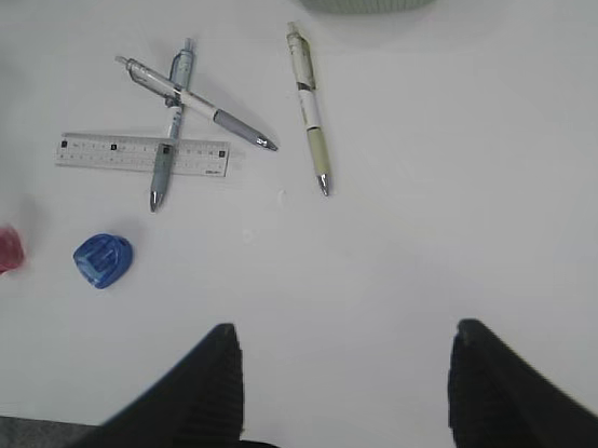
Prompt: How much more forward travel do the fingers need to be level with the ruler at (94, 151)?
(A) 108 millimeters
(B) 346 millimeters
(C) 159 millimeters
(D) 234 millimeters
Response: B

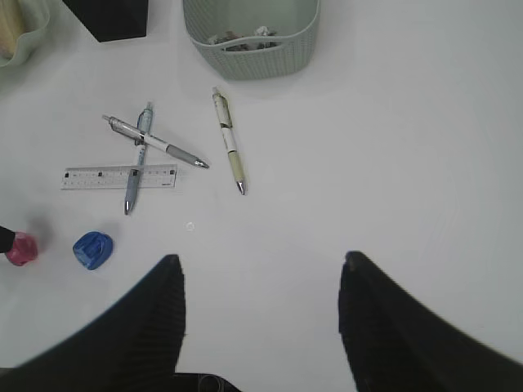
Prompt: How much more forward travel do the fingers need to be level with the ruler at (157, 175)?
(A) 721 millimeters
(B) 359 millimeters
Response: B

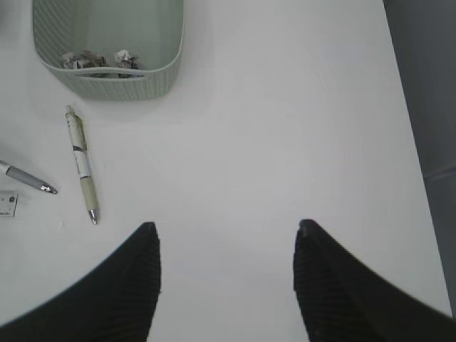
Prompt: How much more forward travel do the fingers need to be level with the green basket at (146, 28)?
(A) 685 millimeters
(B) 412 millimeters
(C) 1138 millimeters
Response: B

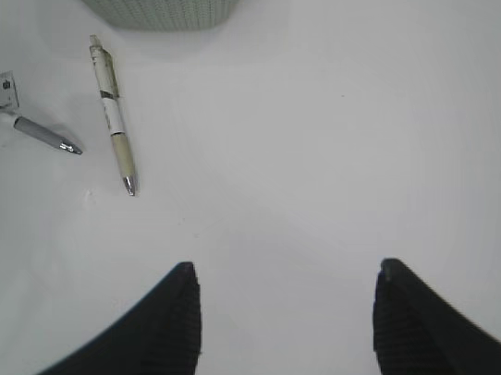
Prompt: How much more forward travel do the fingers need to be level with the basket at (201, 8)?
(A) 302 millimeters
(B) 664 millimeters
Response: A

